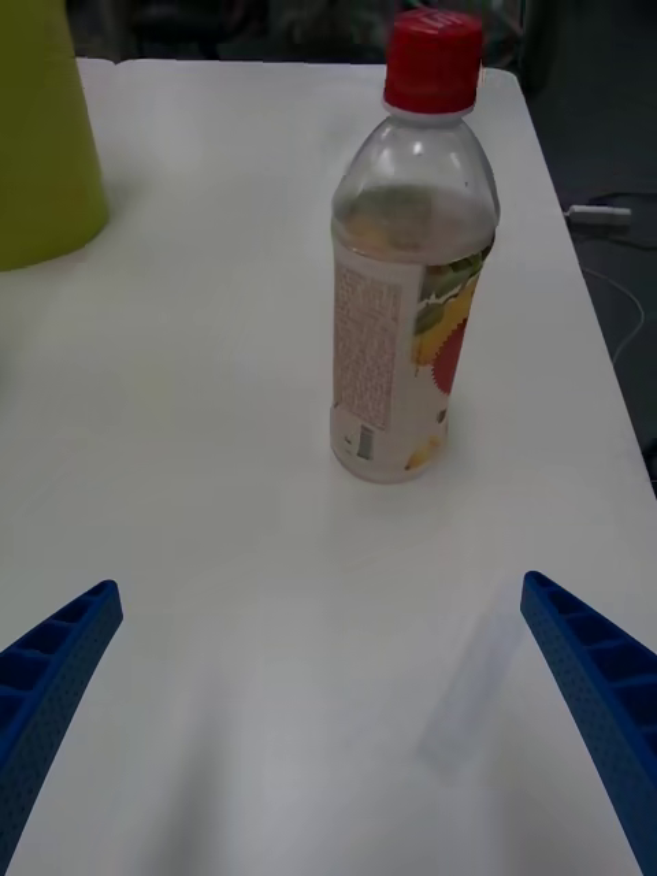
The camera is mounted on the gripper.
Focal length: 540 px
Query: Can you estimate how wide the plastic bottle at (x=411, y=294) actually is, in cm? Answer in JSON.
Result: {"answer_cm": 6.2}
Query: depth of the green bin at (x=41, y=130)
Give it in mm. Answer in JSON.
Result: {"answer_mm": 398}
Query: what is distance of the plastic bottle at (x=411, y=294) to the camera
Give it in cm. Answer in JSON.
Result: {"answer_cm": 21.3}
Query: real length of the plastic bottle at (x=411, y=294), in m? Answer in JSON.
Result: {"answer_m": 0.210}
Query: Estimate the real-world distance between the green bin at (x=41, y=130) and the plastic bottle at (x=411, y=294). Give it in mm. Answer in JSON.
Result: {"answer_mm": 354}
